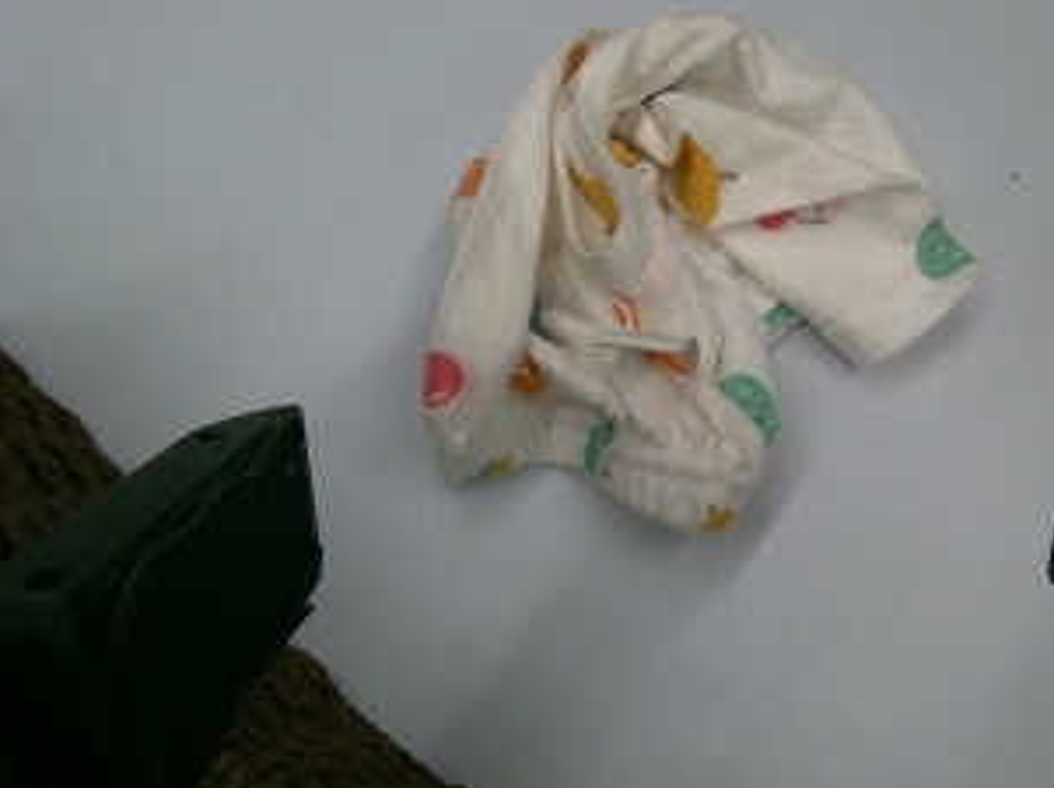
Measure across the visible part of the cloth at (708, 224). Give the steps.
Physical span ≈ 16.4 cm
Edges: (451, 479), (852, 83)
Apparent span = √((852 - 451)² + (479 - 83)²) = 564 px
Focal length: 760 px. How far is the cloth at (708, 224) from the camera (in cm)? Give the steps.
Depth = focal length · physical span / apparent span = 760 · 16.4 / 564 = 22.1 cm
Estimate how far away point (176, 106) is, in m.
0.254
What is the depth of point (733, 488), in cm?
19.0
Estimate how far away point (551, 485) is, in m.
0.218
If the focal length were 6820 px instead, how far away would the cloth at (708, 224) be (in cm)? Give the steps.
Depth = focal length · physical span / apparent span = 6820 · 16.4 / 564 = 198.3 cm
